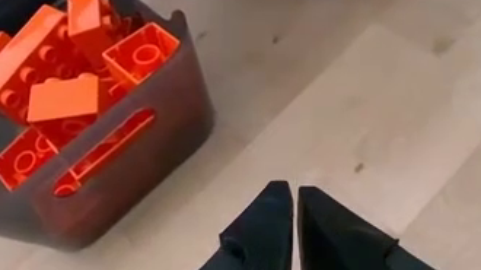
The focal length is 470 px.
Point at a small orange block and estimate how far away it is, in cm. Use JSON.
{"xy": [146, 48], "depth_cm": 23.9}
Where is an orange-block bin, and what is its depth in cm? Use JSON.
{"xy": [40, 57], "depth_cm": 26.6}
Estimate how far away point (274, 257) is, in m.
0.070
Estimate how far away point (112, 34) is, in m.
0.273
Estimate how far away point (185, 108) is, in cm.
24.2
